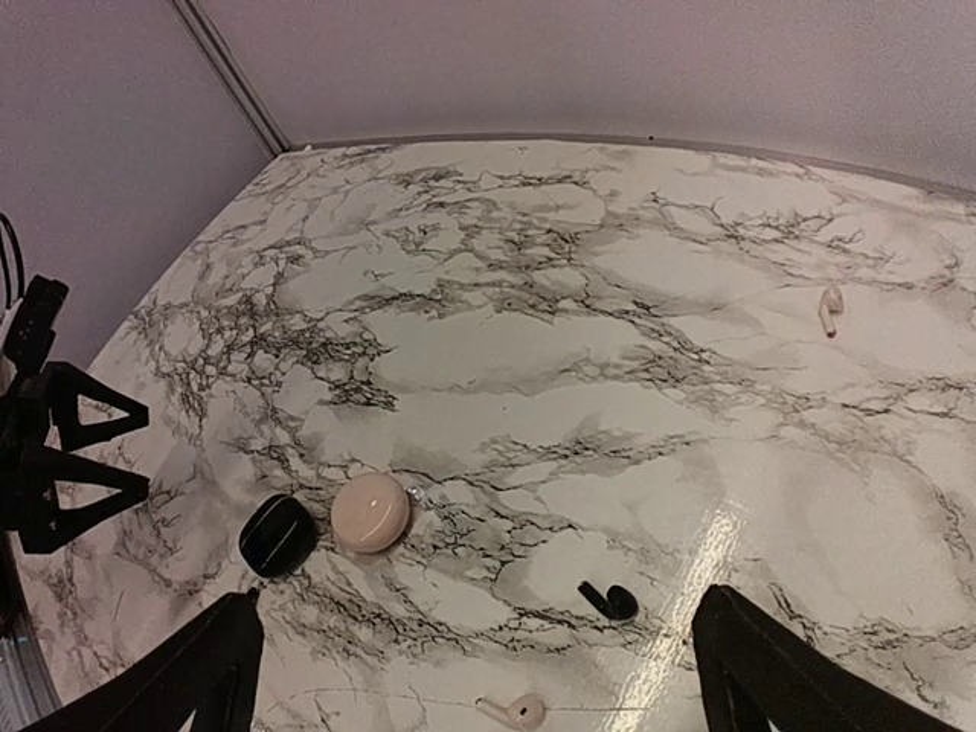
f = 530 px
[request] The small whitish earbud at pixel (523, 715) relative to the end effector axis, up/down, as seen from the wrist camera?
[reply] 153 mm down.
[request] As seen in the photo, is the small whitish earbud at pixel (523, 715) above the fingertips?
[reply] No.
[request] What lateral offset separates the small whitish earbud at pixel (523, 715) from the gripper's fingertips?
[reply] 22 mm to the right.
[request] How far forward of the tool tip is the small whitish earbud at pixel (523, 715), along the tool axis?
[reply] 53 mm.
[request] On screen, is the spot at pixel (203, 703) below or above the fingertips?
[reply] Below.
